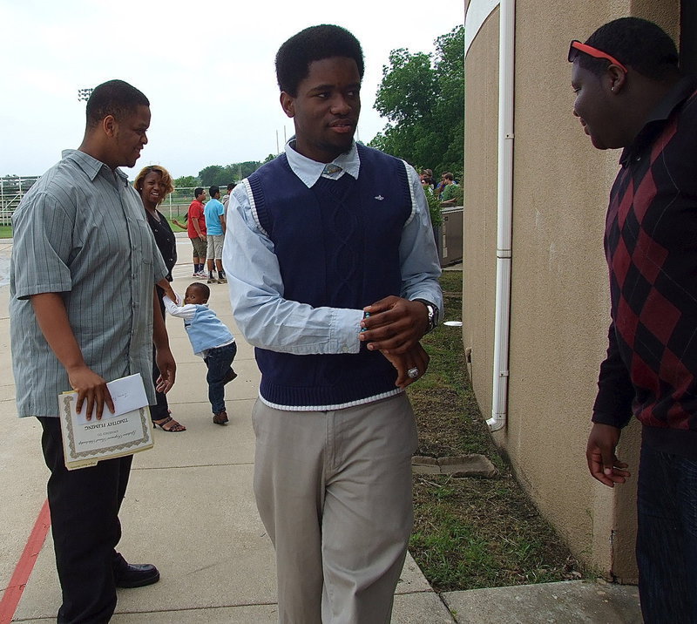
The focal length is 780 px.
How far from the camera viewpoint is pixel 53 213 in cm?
266

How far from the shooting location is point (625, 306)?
6.39ft

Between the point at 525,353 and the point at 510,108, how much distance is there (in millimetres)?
1356

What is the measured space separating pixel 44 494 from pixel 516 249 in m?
2.99

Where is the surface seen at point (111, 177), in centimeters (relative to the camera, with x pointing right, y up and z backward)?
(-90, 51, -294)

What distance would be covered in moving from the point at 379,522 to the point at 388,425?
0.92 ft

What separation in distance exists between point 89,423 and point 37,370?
0.91ft

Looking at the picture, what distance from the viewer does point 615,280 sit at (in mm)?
1994

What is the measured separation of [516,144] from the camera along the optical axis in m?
4.24

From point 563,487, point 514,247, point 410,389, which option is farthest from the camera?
point 410,389

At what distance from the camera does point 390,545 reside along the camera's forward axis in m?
2.27

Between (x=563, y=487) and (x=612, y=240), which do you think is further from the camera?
(x=563, y=487)

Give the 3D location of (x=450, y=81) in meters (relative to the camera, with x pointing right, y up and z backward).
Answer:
(3.96, 9.00, -30.27)

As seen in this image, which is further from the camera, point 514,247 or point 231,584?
point 514,247

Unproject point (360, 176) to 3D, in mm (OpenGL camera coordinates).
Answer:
(35, 404, -2312)

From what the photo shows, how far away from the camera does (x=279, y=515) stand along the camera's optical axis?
2354 mm

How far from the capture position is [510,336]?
14.5 ft

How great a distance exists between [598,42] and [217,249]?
1279cm

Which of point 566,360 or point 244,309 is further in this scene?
point 566,360

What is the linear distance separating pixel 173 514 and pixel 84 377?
1658 millimetres

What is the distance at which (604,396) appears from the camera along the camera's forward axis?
227cm

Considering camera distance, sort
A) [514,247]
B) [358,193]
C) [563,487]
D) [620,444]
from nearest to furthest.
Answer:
[358,193]
[620,444]
[563,487]
[514,247]

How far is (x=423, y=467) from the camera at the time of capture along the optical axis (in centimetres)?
472
